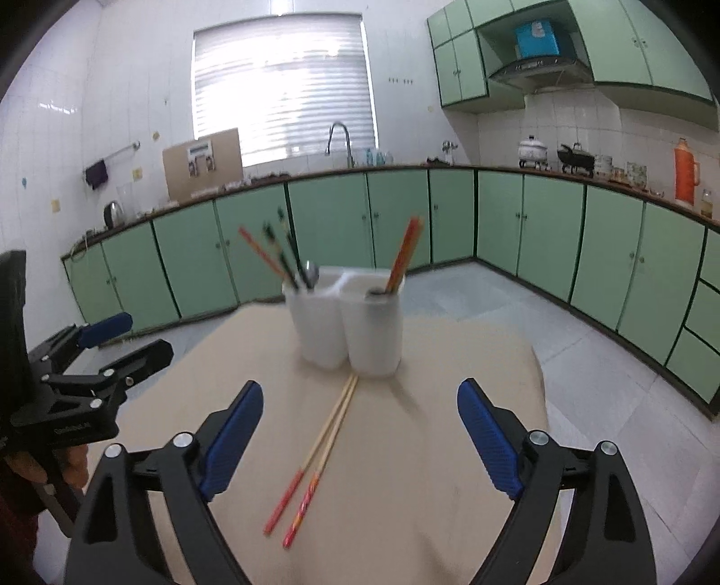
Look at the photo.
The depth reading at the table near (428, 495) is 0.7 ft.
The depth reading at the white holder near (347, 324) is 1.1 ft.
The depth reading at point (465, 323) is 1.5 ft.
